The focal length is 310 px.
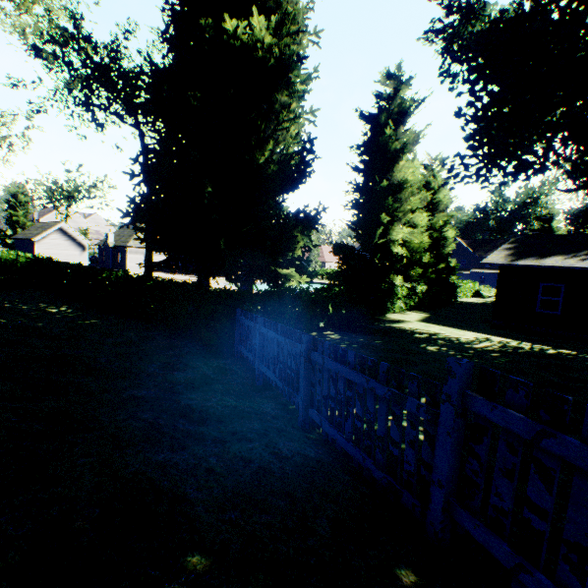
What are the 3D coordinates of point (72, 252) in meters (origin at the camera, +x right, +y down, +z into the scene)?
(-26.66, -4.96, 37.57)

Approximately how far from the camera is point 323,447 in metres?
3.92

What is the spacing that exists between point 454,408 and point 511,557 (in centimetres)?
84

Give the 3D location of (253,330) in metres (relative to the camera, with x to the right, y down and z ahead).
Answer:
(-1.00, 0.92, 7.72)

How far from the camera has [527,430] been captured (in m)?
1.78

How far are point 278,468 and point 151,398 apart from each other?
3.60 meters

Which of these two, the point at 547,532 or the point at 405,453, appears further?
the point at 405,453

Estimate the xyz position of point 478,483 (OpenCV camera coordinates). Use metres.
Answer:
(1.22, 1.26, 2.09)

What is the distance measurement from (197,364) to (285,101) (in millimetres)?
16121

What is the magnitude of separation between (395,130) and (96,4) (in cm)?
1879

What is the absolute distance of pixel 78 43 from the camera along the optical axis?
17.7 m

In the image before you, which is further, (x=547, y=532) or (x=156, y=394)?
(x=156, y=394)

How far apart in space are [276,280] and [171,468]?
17504mm

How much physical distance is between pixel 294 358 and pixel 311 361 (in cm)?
60

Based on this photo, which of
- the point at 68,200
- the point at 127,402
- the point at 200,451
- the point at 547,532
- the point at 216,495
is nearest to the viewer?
the point at 547,532

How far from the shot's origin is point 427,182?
97.7ft

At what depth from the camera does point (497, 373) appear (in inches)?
78.8

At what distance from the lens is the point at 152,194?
20.2 metres

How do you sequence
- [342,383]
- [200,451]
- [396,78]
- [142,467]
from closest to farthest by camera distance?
[142,467] < [200,451] < [342,383] < [396,78]

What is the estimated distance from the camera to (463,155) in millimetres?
18812

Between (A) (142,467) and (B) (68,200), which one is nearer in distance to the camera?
(A) (142,467)

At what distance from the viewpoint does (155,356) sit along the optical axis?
8769mm

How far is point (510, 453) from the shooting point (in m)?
1.90
